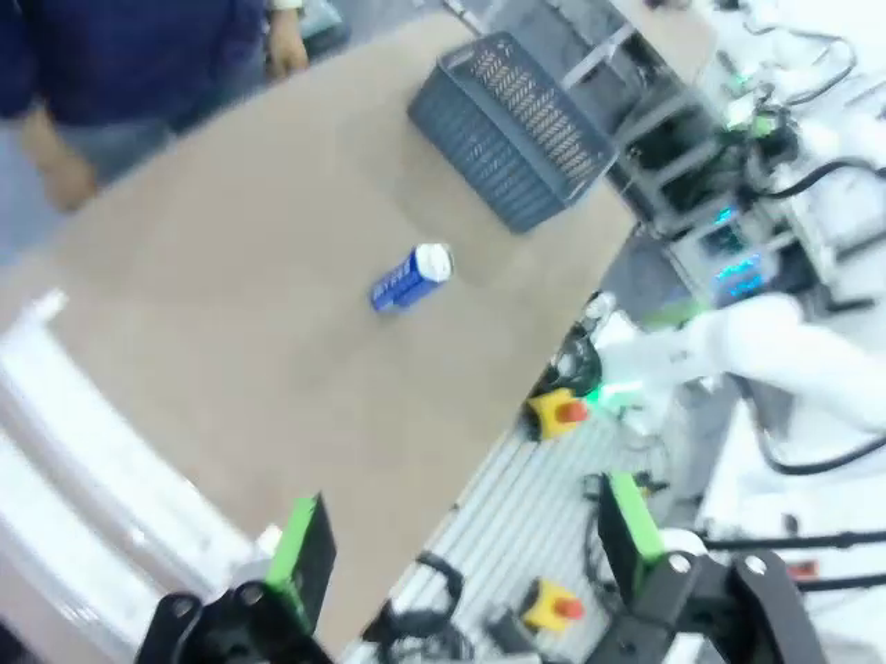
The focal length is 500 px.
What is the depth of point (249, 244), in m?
0.58
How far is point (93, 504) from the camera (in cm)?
41.3
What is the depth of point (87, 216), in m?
0.48
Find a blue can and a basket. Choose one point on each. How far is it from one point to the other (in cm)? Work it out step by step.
Blue can: pixel (425, 269), depth ≈ 53.3 cm
Basket: pixel (472, 121), depth ≈ 67.9 cm
Offset in the image plane ≈ 24.8 cm
Depth offset = 67.9 − 53.3 = 14.6 cm
Distance = √(offset in the image plane² + depth offset²) = √(24.8² + 14.6²) = 28.8 cm
